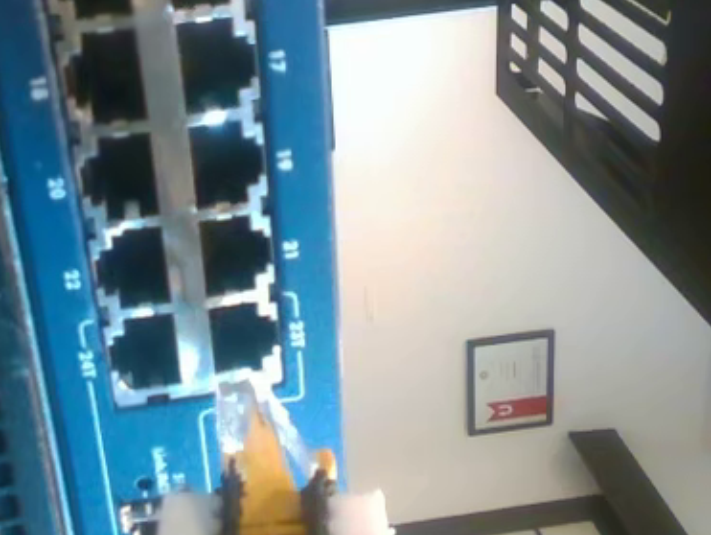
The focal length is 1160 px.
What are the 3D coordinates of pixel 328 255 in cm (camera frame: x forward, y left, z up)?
(16.9, 0.4, 0.2)

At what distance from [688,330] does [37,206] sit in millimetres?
3959

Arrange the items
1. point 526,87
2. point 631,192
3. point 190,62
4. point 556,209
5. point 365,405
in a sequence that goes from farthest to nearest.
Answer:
point 365,405 → point 556,209 → point 526,87 → point 631,192 → point 190,62

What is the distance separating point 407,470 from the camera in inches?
158.07

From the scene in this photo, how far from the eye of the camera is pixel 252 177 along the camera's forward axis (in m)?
0.161

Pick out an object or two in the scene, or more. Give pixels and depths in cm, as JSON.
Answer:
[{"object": "blue switch", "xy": [299, 192], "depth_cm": 16.3}]

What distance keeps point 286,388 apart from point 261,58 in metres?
0.052

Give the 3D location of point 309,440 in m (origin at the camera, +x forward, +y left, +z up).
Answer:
(0.180, 0.007, -0.027)

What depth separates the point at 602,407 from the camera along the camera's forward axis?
4.049 m

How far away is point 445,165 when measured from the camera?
3357mm

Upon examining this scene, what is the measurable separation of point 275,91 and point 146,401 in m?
0.051

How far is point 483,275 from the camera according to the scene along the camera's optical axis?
363.1cm

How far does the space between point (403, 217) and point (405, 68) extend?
0.466 meters

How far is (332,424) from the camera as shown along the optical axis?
183mm

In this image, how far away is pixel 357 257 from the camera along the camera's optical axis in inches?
136.44

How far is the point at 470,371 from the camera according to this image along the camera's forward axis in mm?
3894

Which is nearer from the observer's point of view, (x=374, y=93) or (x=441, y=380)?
(x=374, y=93)

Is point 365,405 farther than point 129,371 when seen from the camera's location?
Yes
